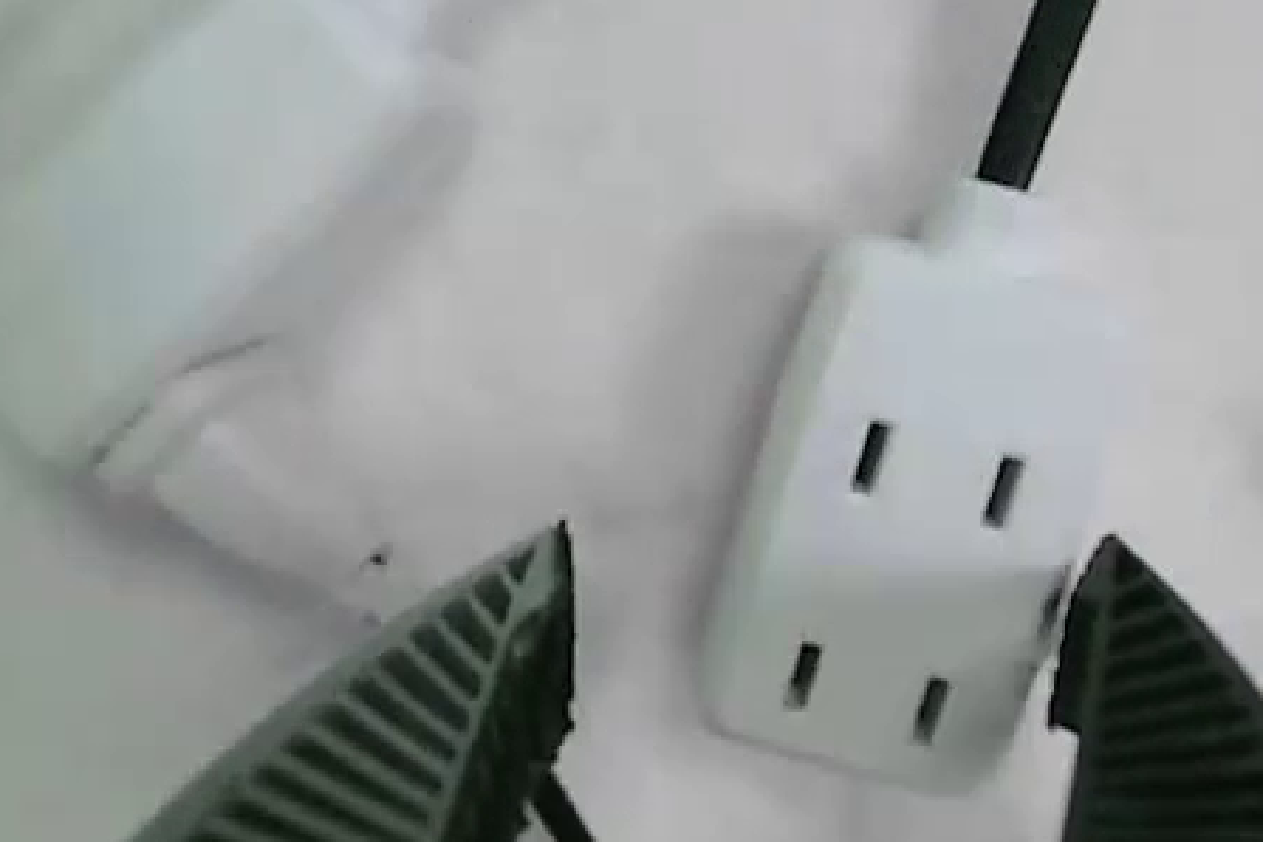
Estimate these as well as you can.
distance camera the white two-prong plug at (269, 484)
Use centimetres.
11.8 centimetres
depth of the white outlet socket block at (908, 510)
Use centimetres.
12.0 centimetres
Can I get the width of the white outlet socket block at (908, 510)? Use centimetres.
3.1 centimetres
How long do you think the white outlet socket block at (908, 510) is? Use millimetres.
58 millimetres
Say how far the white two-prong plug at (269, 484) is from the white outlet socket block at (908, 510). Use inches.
2.3 inches
